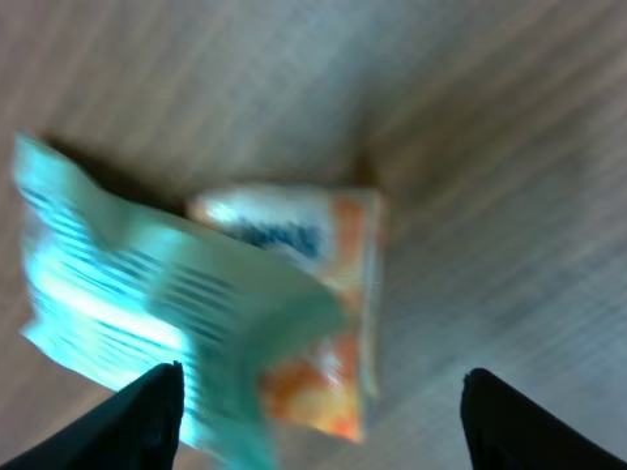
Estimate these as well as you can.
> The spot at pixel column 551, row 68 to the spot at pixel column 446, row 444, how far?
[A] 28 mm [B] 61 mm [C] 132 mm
[C] 132 mm
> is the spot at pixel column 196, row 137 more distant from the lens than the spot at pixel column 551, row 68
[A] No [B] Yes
[B] Yes
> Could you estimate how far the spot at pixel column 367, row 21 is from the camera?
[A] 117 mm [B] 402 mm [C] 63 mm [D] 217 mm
[A] 117 mm
